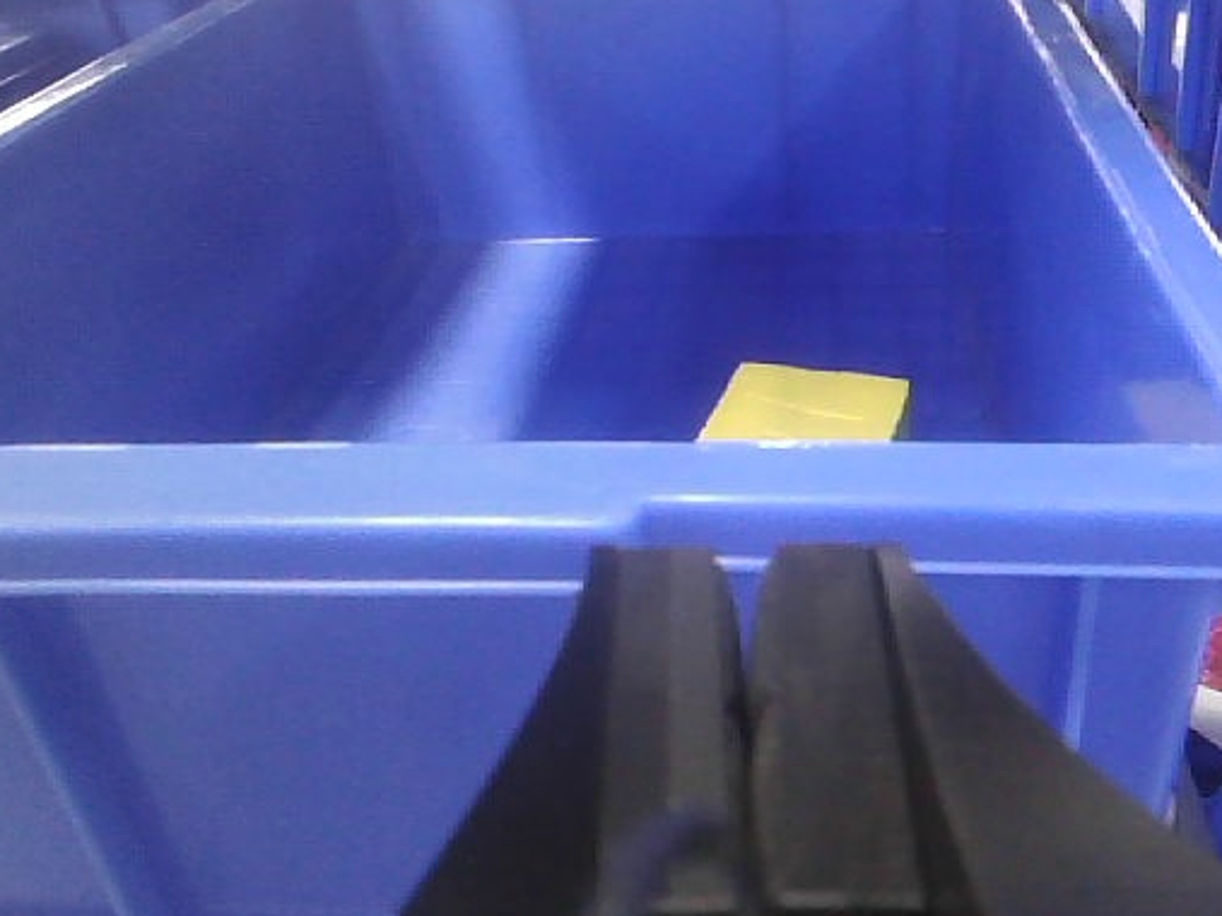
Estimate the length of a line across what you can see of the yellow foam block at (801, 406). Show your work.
Physical size ≈ 6.4 cm
Endpoints: (719, 400), (907, 414)
Apparent size = √((907 - 719)² + (414 - 400)²) = 189 px
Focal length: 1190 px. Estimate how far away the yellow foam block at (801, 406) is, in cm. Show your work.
Depth = focal length · physical size / apparent size = 1190 · 6.4 / 189 = 40.3 cm
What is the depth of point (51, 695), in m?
0.234
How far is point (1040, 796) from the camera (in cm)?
7.4
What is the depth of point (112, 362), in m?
0.410
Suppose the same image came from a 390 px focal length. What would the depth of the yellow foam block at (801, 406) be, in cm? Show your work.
Depth = focal length · physical size / apparent size = 390 · 6.4 / 189 = 13.2 cm
